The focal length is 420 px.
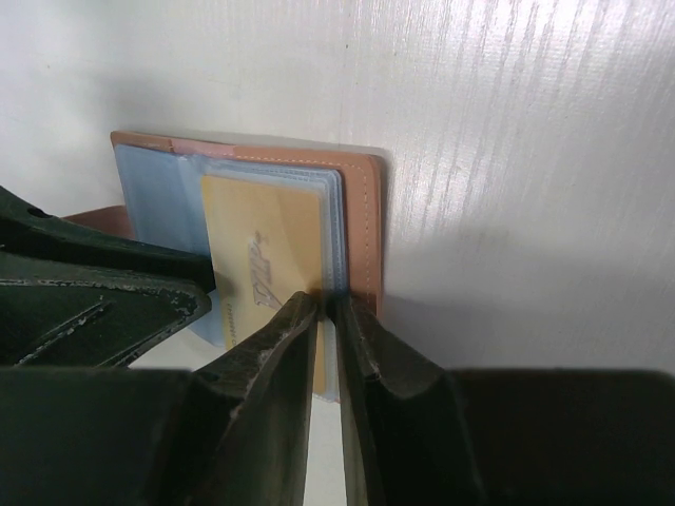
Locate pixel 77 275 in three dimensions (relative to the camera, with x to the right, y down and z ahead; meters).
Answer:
(-0.093, 0.009, 0.148)

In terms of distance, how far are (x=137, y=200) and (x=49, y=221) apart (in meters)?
0.045

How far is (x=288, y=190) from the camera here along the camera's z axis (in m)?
0.139

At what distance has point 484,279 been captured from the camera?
11.9cm

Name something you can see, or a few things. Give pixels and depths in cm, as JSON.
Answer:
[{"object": "card", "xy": [264, 237], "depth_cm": 15.4}, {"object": "brown cover", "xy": [365, 217], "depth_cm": 13.3}]

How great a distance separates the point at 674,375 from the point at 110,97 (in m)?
0.249

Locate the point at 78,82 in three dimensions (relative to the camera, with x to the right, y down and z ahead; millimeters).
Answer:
(-140, -91, 224)

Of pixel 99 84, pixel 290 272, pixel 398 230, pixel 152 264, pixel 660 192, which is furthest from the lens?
pixel 99 84

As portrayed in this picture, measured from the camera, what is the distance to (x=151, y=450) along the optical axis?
0.029 meters

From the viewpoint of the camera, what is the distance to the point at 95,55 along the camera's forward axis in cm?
20.6

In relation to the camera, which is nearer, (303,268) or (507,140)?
(507,140)

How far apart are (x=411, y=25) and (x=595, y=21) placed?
43mm

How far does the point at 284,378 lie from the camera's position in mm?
72

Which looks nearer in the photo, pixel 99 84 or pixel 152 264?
pixel 152 264

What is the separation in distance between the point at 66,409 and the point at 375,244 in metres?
0.109

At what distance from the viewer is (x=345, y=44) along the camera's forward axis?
123 millimetres

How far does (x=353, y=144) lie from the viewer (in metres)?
0.132

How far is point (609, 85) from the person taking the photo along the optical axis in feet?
0.292
